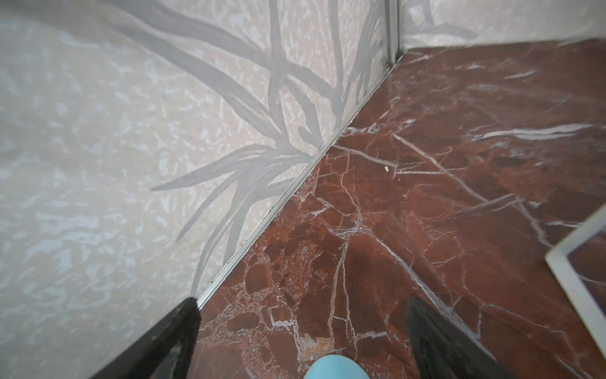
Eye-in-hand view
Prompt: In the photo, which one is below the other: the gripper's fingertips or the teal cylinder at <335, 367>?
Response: The teal cylinder at <335, 367>

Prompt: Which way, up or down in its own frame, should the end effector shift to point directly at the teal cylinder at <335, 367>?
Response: Down

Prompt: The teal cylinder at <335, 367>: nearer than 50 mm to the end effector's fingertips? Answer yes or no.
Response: No

